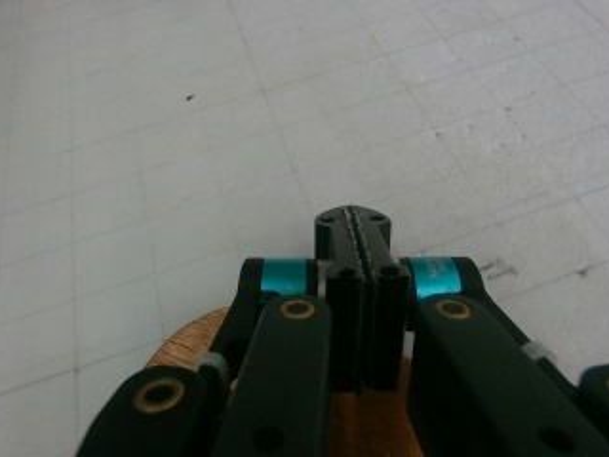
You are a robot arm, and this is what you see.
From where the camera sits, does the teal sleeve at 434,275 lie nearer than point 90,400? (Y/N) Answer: Y
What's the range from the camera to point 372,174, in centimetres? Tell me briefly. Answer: Measured from the camera, point 372,174 is 12.5 cm away.
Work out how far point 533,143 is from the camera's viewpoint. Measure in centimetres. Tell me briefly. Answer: The distance from the camera to point 533,143 is 12.4 cm.
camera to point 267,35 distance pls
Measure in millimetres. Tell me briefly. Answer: Looking through the camera, point 267,35 is about 166 mm away.
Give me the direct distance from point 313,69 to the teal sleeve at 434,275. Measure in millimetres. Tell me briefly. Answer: A string stretched from point 313,69 to the teal sleeve at 434,275 would measure 104 mm.
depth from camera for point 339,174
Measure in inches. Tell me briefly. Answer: In this image, the depth of point 339,174 is roughly 5.0 in.
